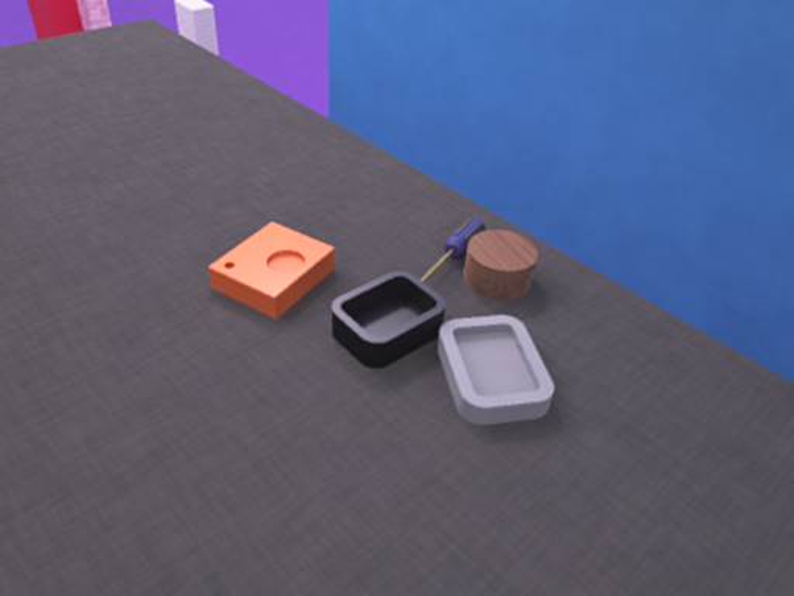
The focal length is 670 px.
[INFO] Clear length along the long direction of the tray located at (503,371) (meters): 0.064 metres
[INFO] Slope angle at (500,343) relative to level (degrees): 0°
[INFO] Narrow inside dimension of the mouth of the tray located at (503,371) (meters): 0.044 metres
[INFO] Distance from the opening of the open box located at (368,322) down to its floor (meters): 0.019 metres
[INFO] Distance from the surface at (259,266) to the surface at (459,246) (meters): 0.159 metres
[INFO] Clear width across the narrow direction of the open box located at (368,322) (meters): 0.044 metres
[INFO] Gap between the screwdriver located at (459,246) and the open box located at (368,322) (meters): 0.010 metres
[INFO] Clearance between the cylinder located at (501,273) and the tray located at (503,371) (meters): 0.037 metres
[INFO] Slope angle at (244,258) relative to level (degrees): 0°
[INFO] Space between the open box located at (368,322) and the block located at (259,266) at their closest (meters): 0.039 metres
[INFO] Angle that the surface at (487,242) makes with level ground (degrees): 0°
